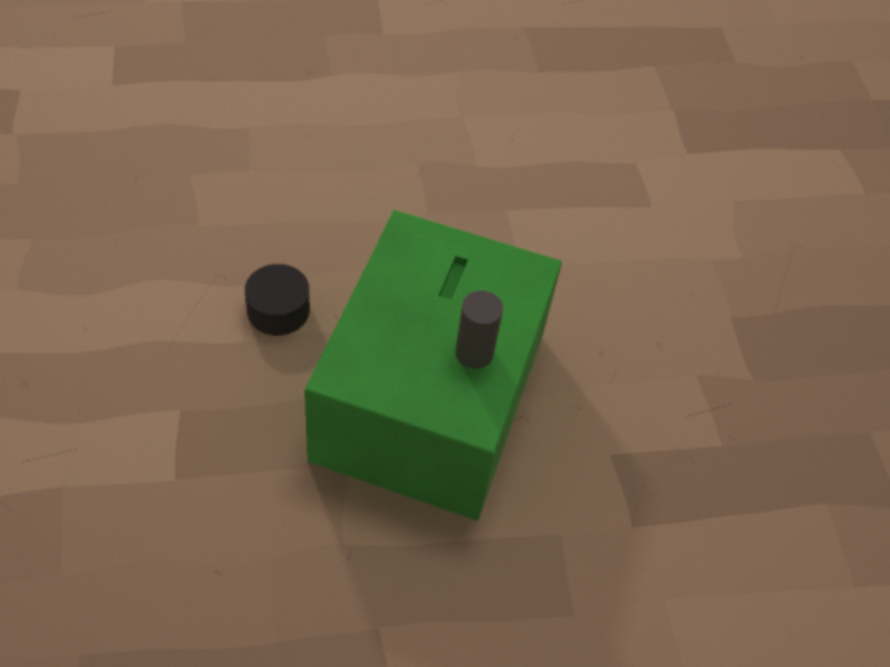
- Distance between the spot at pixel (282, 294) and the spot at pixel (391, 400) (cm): 9.1 centimeters
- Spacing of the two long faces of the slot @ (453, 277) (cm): 0.5 centimeters
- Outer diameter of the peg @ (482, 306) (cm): 1.4 centimeters
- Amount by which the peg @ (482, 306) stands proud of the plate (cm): 2.7 centimeters
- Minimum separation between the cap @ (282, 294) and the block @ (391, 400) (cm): 2.5 centimeters
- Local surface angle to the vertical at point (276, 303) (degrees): 90°
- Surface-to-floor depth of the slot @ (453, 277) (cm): 0.4 centimeters
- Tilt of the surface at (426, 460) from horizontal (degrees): 90°
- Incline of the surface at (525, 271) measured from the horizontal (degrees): 0°
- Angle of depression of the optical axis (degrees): 55°
